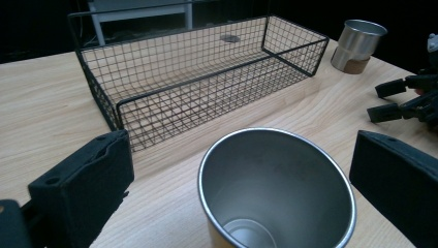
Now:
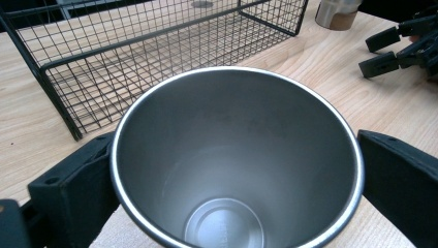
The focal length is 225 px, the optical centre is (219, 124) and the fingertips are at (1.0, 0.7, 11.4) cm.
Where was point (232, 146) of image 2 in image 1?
[261, 182]
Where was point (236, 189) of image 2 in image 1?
[258, 213]
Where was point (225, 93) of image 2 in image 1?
[262, 145]
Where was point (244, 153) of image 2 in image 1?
[269, 188]
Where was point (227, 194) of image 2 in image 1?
[250, 217]
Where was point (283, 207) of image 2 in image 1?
[297, 233]
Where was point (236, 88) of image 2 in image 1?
[270, 142]
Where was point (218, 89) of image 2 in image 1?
[258, 143]
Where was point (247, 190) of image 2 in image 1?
[267, 215]
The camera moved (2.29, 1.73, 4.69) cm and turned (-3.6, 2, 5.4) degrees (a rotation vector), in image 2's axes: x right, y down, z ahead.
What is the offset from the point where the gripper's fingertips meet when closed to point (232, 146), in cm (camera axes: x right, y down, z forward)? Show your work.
In image 1: (261, 182)
Lens distortion: small
Without the rotation = (261, 182) rotated by (3.6, -2, -5.4) degrees = (257, 163)
Shift in x = 257 - 232 = 25 px
Pixels from centre = 257 - 219 = 38 px
Depth = (focal length * move right - pixels from centre * move ahead) / shift = (225 * 2.29 - 38 * 4.69) / 25 = (515.25 - 178.22) / 25 = 337.03 / 25 = 13.5 cm
Right of the camera = (x - centre x) * depth / focal length = (232 - 219) * 13.5 / 225 = 0.8 cm
Down from the camera = (y - centre y) * depth / focal length = (146 - 124) * 13.5 / 225 = 1.3 cm
Offset = (right, down, depth) - fingertips = (0.8, 1.3, 13.5) - (1.0, 0.7, 11.4) = (-0.2, 0.6, 2.1) cm
Between the fingers? no
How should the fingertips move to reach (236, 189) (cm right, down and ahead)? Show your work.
In image 1: (258, 213)
Lens distortion: small
Without the rotation = (258, 213) rotated by (3.6, -2, -5.4) degrees = (257, 193)
Shift in x = 257 - 236 = 21 px
Pixels from centre = 257 - 219 = 38 px
Depth = (focal length * move right - pixels from centre * move ahead) / shift = (225 * 2.29 - 38 * 4.69) / 21 = (515.25 - 178.22) / 21 = 337.03 / 21 = 16.0 cm
Right of the camera = (x - centre x) * depth / focal length = (236 - 219) * 16.0 / 225 = 1.2 cm
Down from the camera = (y - centre y) * depth / focal length = (189 - 124) * 16.0 / 225 = 4.6 cm
Offset = (right, down, depth) - fingertips = (1.2, 4.6, 16.0) - (1.0, 0.7, 11.4) = (0.2, 3.9, 4.6) cm
Between the fingers? no
